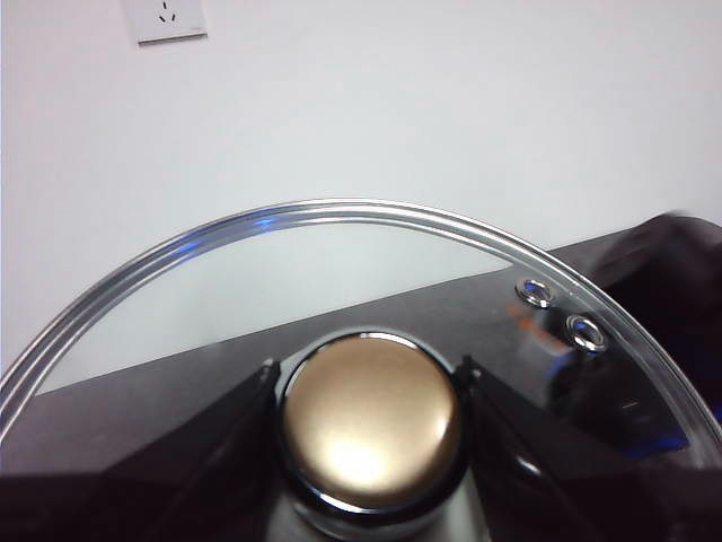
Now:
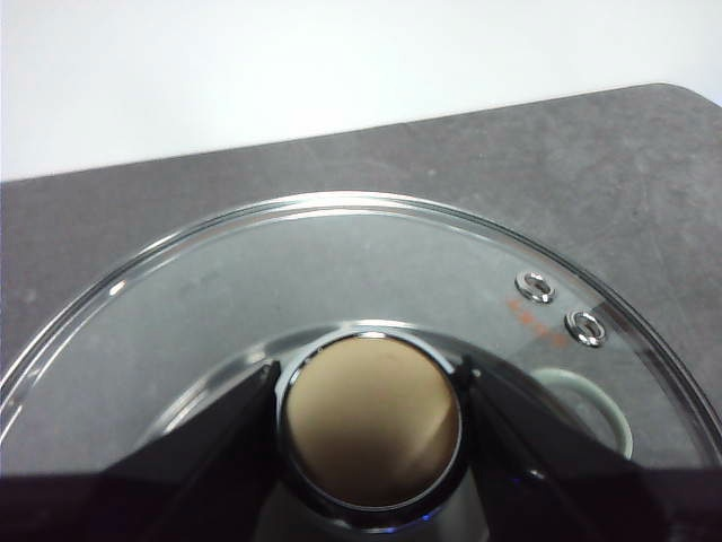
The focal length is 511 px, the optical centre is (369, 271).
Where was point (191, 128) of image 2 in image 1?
[322, 296]
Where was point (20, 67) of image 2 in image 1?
[222, 271]
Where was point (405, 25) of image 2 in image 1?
[465, 211]
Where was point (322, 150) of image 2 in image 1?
[412, 301]
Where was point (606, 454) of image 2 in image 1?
on the gripper
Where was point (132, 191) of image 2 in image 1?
[285, 343]
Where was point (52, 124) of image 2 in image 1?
[236, 304]
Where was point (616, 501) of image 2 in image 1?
on the gripper
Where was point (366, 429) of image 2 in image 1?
moved
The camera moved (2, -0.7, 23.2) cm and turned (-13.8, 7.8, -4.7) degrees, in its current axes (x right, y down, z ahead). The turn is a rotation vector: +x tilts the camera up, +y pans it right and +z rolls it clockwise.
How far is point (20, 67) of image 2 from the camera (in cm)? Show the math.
In image 1: (222, 271)
Lens distortion: small
Without the rotation = (222, 271) rotated by (13.8, -7.8, 4.7) degrees = (142, 126)
Parallax in x = 142 − 20 = 122 px
Pixels from centre = 142 − 369 = -227 px
Depth = (focal length × move right − pixels from centre × move ahead) ÷ parallax = (511 × 2 − (-227) × 23.2) ÷ 122 = (1022 − (-5266.4)) ÷ 122 = 6288.4 ÷ 122 = 51.5 cm
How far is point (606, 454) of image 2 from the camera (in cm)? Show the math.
In image 1: it moves with the camera, so can't triangulate
Estimated depth ≈ 8.3 cm
